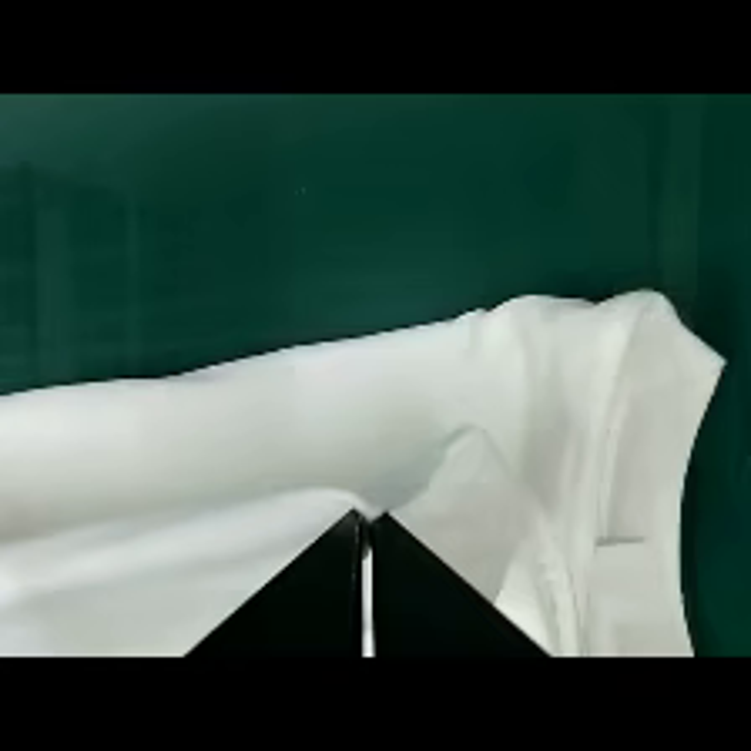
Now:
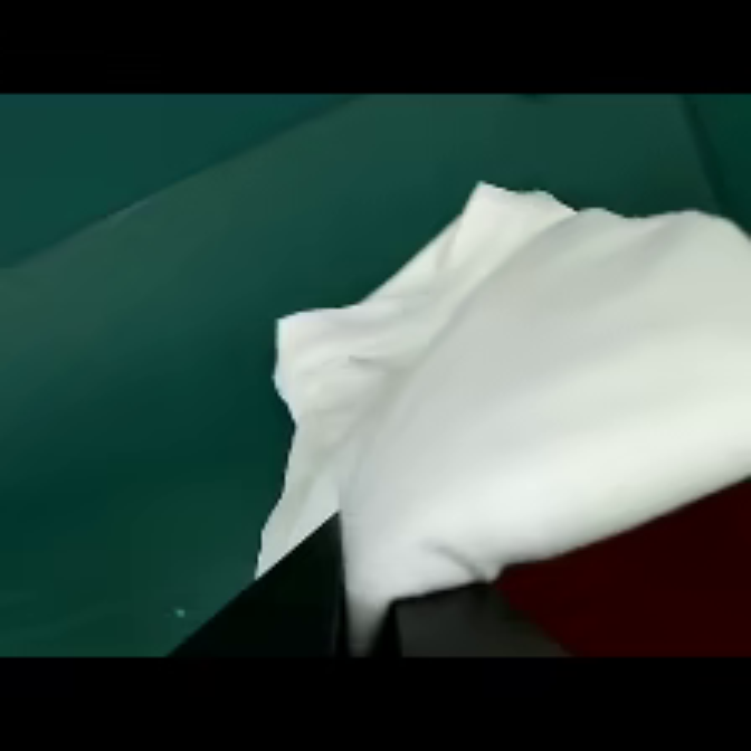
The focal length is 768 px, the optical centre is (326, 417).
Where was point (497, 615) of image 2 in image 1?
on the gripper
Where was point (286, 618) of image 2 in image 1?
on the gripper
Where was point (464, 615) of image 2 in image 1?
on the gripper
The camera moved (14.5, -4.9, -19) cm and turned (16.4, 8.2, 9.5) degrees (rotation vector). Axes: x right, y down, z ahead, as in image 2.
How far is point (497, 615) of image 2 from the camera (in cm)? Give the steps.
Same point in image 1: it moves with the camera, so can't triangulate
Depth by eye ≈ 11.6 cm
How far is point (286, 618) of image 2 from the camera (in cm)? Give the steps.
Same point in image 1: it moves with the camera, so can't triangulate
Depth by eye ≈ 11.5 cm
